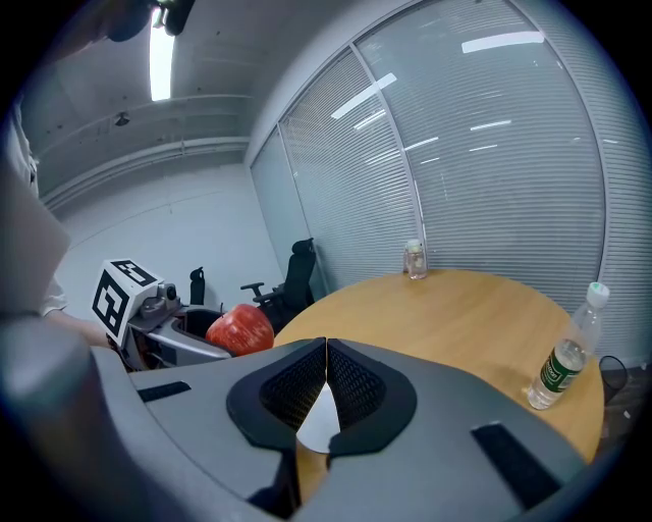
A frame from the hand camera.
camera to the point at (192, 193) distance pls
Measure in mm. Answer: 1713 mm
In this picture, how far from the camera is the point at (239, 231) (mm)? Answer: 2107 mm
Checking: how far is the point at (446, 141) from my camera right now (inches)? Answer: 21.0 in
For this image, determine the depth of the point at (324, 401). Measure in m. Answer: 0.255 m
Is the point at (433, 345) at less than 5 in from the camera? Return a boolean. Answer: false
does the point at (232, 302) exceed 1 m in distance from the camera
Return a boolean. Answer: true
